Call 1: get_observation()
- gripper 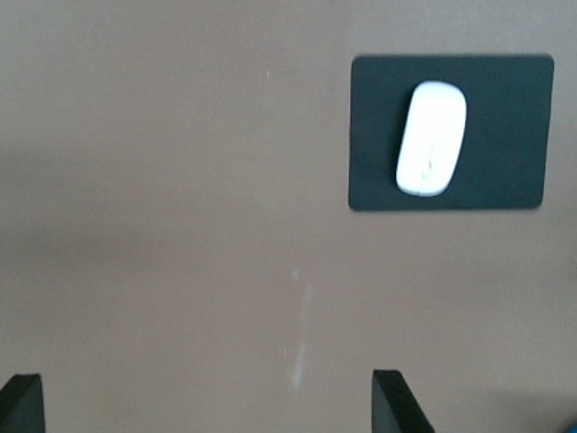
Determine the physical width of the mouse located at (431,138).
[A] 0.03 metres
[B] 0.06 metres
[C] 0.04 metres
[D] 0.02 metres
B
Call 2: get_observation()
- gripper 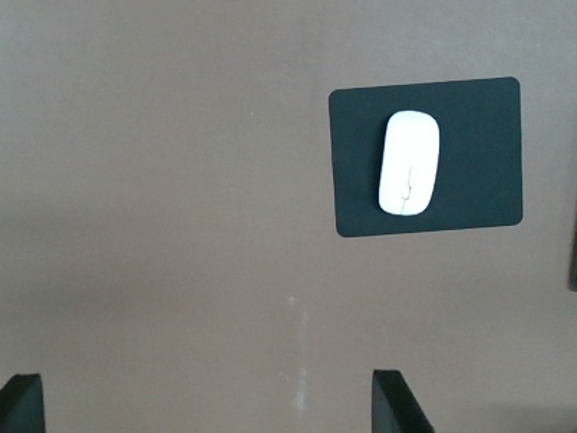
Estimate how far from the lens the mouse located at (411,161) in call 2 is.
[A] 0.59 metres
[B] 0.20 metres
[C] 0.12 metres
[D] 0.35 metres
A
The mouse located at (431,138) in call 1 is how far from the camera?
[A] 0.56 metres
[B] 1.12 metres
A
